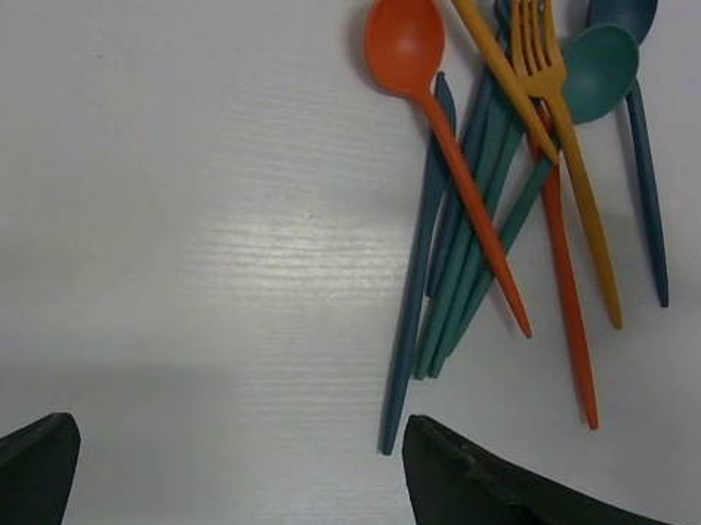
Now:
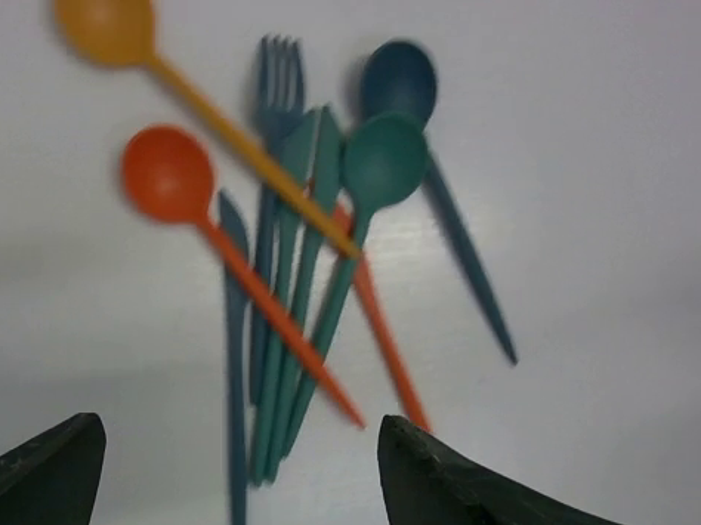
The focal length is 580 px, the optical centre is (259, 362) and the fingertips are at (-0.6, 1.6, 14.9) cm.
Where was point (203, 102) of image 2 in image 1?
out of view
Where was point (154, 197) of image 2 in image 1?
[388, 55]
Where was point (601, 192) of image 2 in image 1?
out of view
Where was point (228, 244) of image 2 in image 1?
[445, 117]
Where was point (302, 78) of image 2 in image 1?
out of view
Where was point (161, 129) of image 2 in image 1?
out of view
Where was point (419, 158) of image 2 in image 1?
[628, 75]
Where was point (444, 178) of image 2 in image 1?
[640, 104]
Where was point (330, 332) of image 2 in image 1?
[515, 230]
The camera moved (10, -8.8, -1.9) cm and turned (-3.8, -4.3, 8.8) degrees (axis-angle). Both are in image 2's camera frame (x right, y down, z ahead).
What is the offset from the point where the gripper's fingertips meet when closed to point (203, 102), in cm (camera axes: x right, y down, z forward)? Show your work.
In image 1: out of view, so can't triangulate
Depth by eye ≈ 25.7 cm
Right of the camera = (x - centre x) × depth / focal length = (203 - 259) × 25.7 / 580 = -2.5 cm
Down from the camera = (y - centre y) × depth / focal length = (102 - 362) × 25.7 / 580 = -11.5 cm
Offset = (right, down, depth) - fingertips = (-2.5, -11.5, 25.7) - (-0.6, 1.6, 14.9) = (-1.9, -13.1, 10.8) cm
Would the fingertips close on that exact spot? no
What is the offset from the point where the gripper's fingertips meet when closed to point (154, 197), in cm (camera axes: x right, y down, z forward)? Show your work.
In image 1: (388, 55)
Lens distortion: small
Without the rotation = (388, 55) rotated by (3.8, 4.3, -8.8) degrees = (386, -23)
Shift in x = 386 - 154 = 232 px
Pixels from centre = 386 - 259 = 127 px
Depth = (focal length × move right - pixels from centre × move ahead) / shift = (580 × 10 - 127 × (-1.9)) / 232 = (5800 - (-241.3)) / 232 = 6041.3 / 232 = 26.0 cm
Right of the camera = (x - centre x) × depth / focal length = (154 - 259) × 26.0 / 580 = -4.7 cm
Down from the camera = (y - centre y) × depth / focal length = (197 - 362) × 26.0 / 580 = -7.4 cm
Offset = (right, down, depth) - fingertips = (-4.7, -7.4, 26.0) - (-0.6, 1.6, 14.9) = (-4.1, -9.0, 11.1) cm
Would the fingertips close on that exact spot? no
